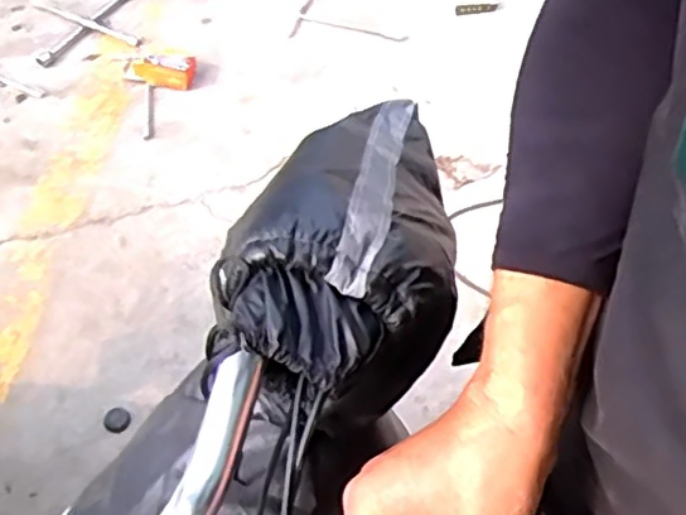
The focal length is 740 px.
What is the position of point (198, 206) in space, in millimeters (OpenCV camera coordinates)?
(-305, -108, 1557)

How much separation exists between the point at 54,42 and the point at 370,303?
61.66 inches

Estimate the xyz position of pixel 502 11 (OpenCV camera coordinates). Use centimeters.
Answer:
(42.6, -65.5, 197.2)

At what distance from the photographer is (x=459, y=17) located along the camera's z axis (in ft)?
6.42

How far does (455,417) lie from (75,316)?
3.789 feet

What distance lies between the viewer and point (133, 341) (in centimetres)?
138.0

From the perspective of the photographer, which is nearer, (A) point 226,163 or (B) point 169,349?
(B) point 169,349

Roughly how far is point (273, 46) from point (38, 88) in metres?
0.57

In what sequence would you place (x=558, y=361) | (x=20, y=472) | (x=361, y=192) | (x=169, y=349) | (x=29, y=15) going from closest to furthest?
(x=558, y=361), (x=361, y=192), (x=20, y=472), (x=169, y=349), (x=29, y=15)

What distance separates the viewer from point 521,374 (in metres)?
0.32

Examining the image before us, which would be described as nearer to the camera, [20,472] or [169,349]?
[20,472]

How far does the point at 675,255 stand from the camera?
286mm

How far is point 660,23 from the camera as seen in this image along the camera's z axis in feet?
1.04

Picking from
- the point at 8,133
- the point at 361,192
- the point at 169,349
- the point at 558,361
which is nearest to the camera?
the point at 558,361

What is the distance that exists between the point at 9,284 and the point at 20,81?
511mm

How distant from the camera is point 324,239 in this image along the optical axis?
0.38m

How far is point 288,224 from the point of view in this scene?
1.266 feet

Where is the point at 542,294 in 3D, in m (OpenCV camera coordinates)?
(0.088, 0.016, 0.324)

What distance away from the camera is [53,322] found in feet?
4.36

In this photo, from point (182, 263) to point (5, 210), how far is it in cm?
36.4

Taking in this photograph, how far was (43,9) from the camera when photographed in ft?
5.74

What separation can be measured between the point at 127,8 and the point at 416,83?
73.0 centimetres

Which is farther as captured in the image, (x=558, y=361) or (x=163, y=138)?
(x=163, y=138)
